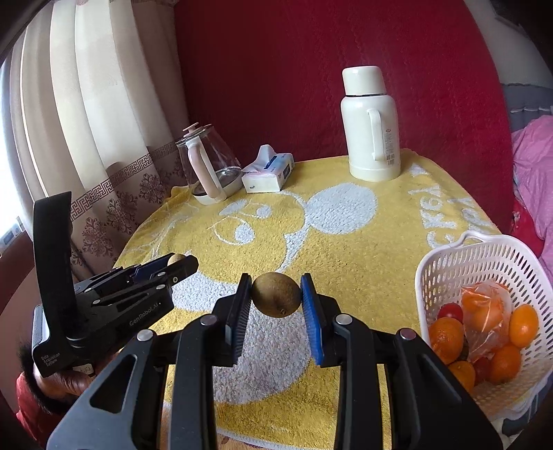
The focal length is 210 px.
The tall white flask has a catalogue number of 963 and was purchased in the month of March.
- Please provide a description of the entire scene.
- A black gripper holds a round brown object above a table covered with a yellow and white patterned cloth. A glass pitcher, a tissue box and a tall white flask stand towards the back of the table, and a white perforated basket containing orange and red fruit is at the right. A dark red surface rises behind the table, and a light-coloured curtain hangs at the left.
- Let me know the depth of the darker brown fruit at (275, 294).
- 11.0 cm
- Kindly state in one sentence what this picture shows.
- The picture shows a black gripper holding a round brown object over a table with a yellow and white cloth, on which several household items and a basket of fruit are placed.
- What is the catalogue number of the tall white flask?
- The catalogue number of the flask is 963.
